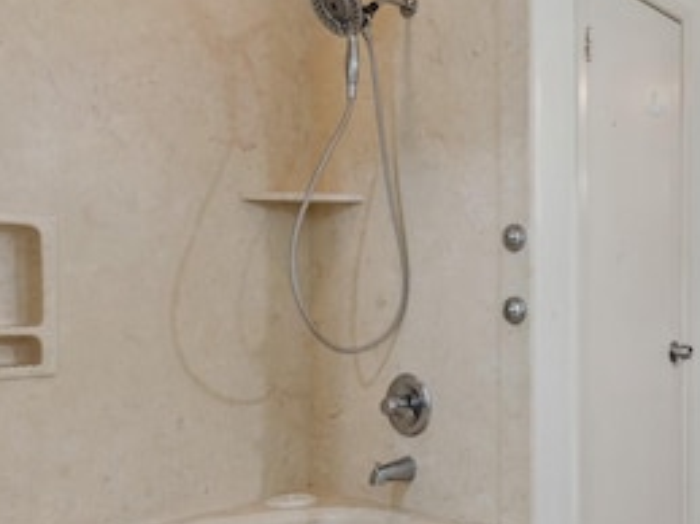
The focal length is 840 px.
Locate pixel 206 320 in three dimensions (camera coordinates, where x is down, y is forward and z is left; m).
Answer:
(0.17, 2.51, 0.38)

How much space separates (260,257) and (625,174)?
3.66 feet

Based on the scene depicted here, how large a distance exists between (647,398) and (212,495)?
130cm

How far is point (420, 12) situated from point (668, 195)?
0.96 metres

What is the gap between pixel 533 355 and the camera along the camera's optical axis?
81.4 inches

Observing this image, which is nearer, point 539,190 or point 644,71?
point 539,190

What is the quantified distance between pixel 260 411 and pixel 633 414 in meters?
1.12

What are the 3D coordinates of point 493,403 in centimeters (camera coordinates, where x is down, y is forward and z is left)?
(37, 215, -37)

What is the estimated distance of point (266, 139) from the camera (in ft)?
8.66

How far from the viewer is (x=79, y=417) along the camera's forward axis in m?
2.25

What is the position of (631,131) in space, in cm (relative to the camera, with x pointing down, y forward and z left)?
(-40, 242, -84)

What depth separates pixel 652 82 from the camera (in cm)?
252

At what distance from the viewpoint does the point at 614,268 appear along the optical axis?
234cm

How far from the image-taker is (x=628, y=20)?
7.94 ft

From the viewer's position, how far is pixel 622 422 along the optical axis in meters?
2.35

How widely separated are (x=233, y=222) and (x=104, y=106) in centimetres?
46

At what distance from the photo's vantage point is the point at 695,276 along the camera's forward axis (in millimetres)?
2666

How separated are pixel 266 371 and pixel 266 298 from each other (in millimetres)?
218

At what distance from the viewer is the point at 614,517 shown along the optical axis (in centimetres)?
232

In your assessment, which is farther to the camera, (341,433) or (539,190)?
(341,433)
